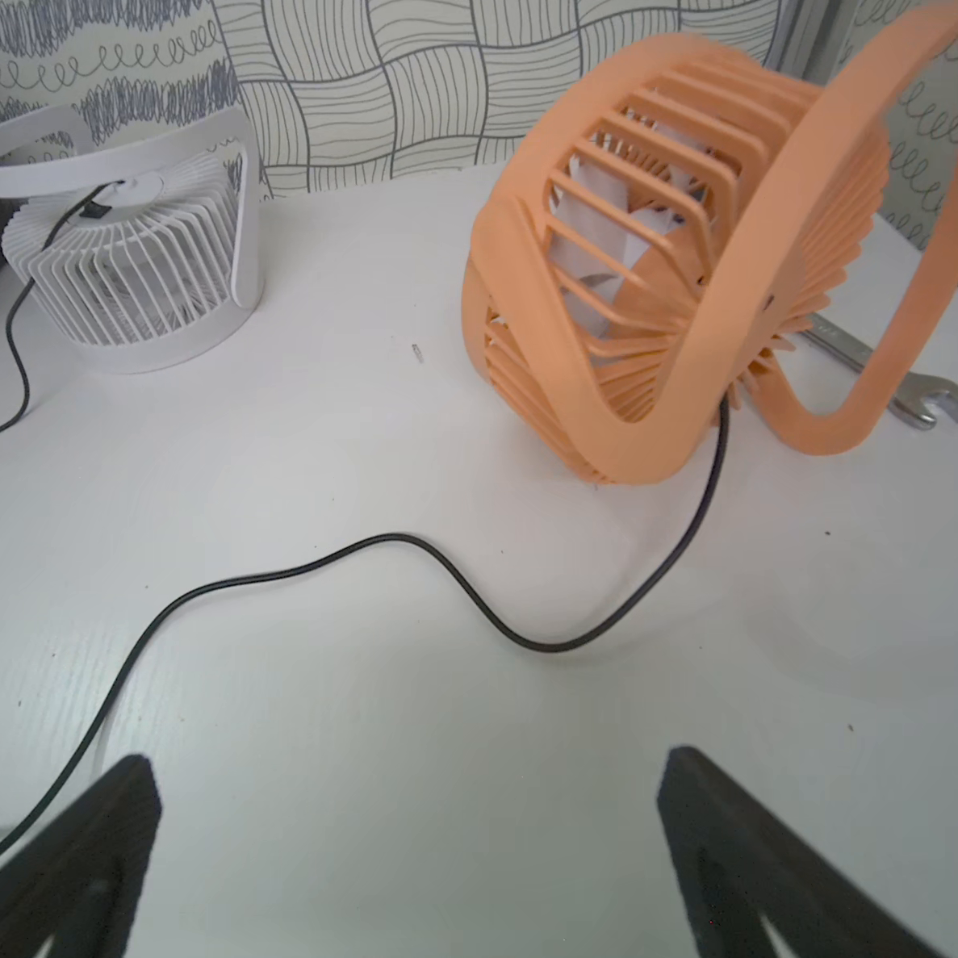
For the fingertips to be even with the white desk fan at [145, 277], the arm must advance 0.241 metres.
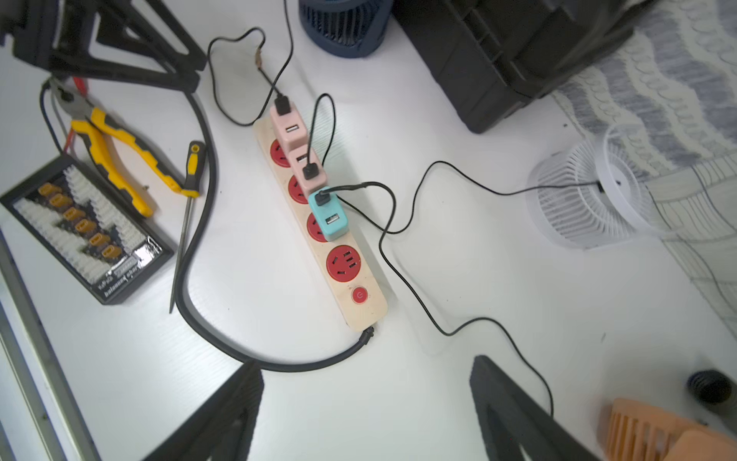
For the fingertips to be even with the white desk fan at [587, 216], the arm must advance 0.230 metres.
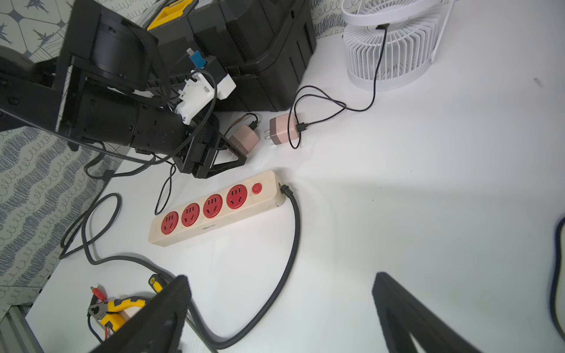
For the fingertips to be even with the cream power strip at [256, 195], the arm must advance 0.186 metres.
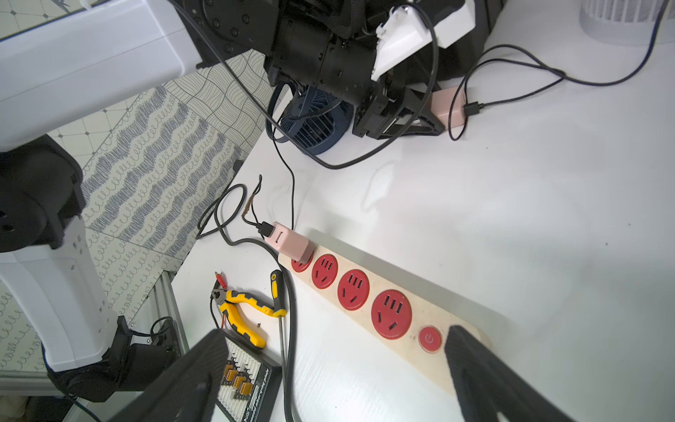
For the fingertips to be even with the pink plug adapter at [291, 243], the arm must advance 0.160 metres.
